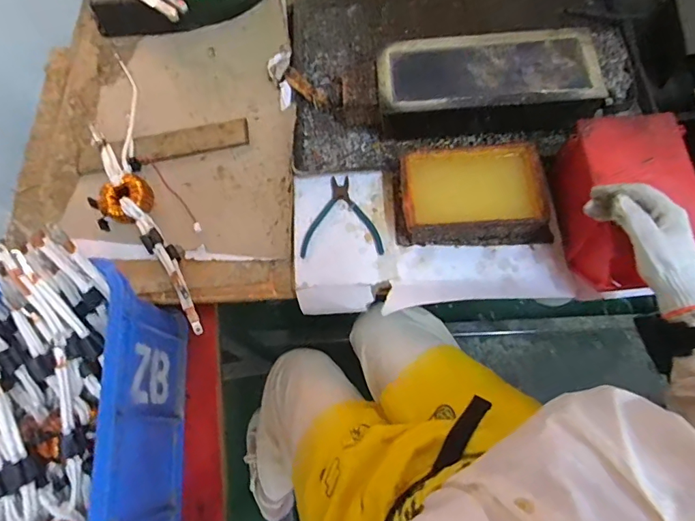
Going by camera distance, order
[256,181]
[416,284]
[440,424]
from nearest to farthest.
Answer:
1. [440,424]
2. [416,284]
3. [256,181]

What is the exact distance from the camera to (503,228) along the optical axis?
0.623 metres

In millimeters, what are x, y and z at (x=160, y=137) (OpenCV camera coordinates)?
(-338, -225, 832)

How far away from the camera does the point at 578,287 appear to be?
60.0cm

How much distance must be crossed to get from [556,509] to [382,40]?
2.723ft

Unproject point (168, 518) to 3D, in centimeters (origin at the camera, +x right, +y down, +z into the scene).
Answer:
(-24.5, 35.6, 62.8)

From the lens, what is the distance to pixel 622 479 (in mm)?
241

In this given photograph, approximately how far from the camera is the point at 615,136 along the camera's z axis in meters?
0.576

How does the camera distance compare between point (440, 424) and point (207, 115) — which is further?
point (207, 115)

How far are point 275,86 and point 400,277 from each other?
16.84 inches

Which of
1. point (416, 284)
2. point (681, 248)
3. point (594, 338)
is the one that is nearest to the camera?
point (681, 248)

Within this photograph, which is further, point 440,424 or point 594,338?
point 594,338

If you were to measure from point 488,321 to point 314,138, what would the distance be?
2.806 ft

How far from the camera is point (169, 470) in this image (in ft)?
2.129

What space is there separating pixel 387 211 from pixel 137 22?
2.108 feet

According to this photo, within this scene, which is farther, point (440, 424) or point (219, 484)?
point (219, 484)

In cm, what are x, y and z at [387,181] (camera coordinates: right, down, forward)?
(6.8, -13.1, 72.0)

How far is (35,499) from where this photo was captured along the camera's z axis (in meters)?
0.581

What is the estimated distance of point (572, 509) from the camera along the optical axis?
242 mm

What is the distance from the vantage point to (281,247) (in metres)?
0.718

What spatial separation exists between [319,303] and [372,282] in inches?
3.53

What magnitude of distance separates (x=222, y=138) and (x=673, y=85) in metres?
0.835

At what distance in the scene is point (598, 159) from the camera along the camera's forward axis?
1.847ft
